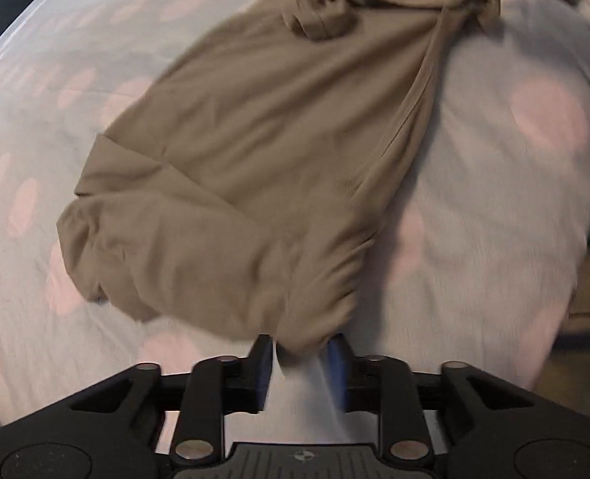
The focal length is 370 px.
<question>Range to pixel <445, 244>? Use inches. A rough figure will do. Use a full sentence.</question>
<answer>By my estimate, pixel <445, 244> is 8 in from the camera.</answer>
<question>Judge whether pixel <113, 42> lies more than 10 in away from the camera.</question>
<answer>Yes.</answer>
<question>In three-dimensional space, how far apart are pixel <336, 305> and pixel <484, 347>? Use inches. A rough figure will do. Use a full sentence.</question>
<answer>As the crow flies, pixel <336, 305> to pixel <484, 347> is 4 in.</answer>
